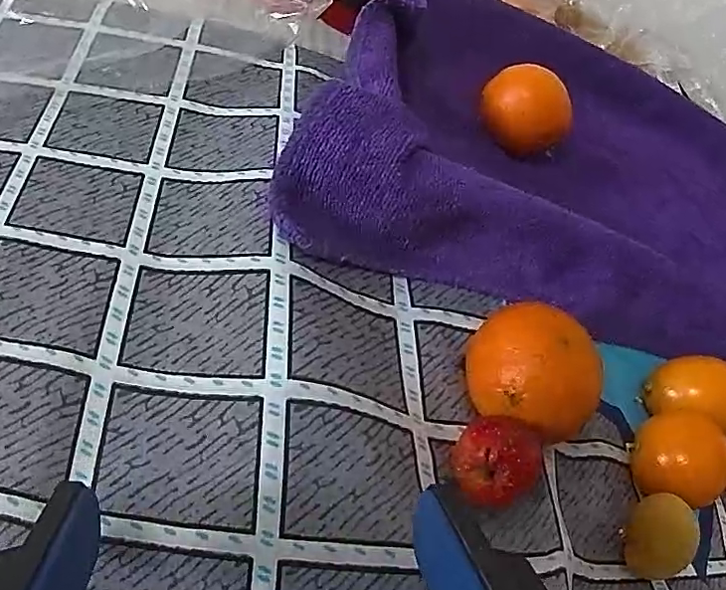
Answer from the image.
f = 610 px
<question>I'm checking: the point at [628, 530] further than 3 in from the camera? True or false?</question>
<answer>true</answer>
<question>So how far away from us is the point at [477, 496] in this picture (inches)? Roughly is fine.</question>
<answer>6 in</answer>
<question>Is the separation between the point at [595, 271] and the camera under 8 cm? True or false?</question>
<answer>false</answer>
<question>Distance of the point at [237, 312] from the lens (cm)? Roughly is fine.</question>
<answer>16 cm</answer>
